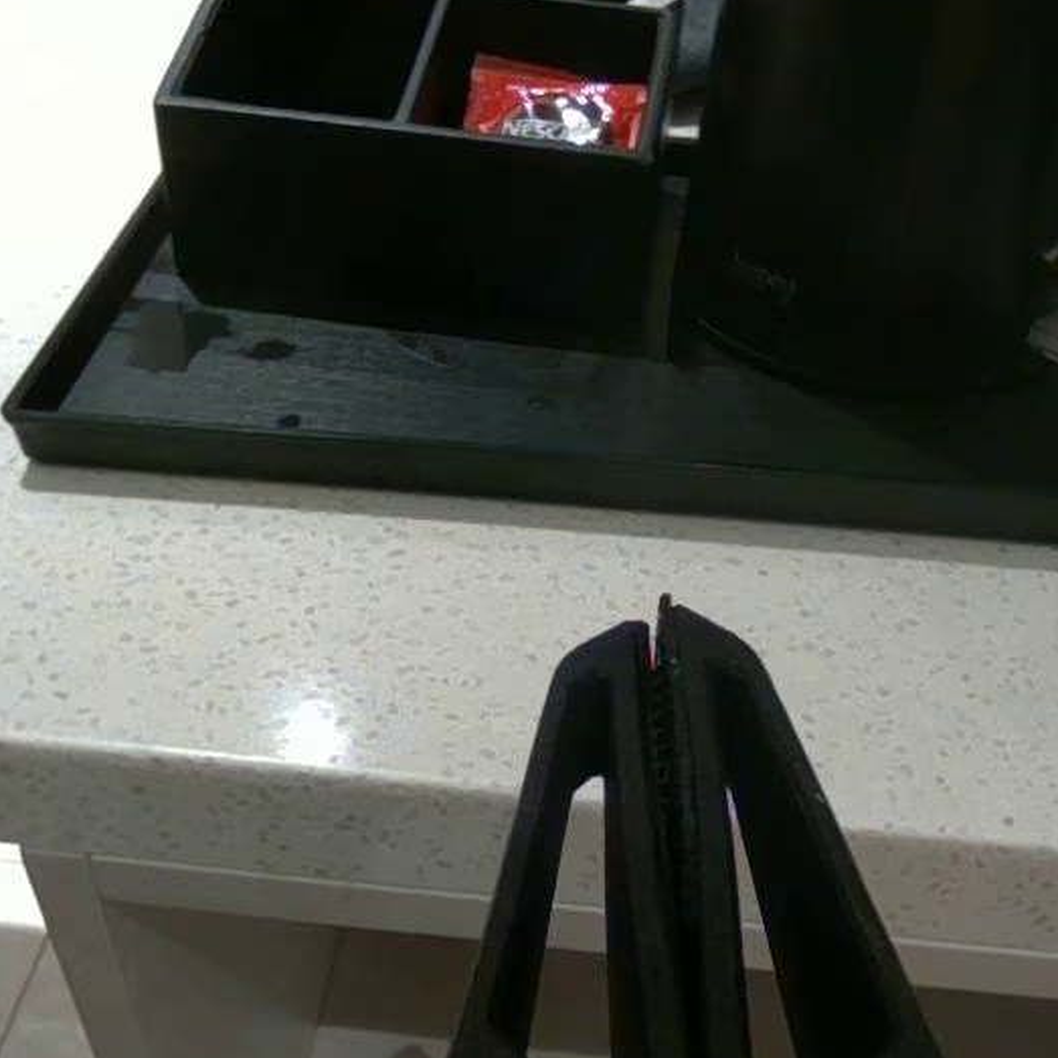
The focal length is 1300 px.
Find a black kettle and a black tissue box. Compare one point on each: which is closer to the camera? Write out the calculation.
Black kettle: pixel (917, 96), depth ≈ 35.6 cm
Black tissue box: pixel (377, 217), depth ≈ 41.3 cm
Depths: 35.6 < 41.3
Answer: black kettle
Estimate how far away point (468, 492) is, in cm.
35.9
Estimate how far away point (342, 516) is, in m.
0.346
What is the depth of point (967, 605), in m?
0.338
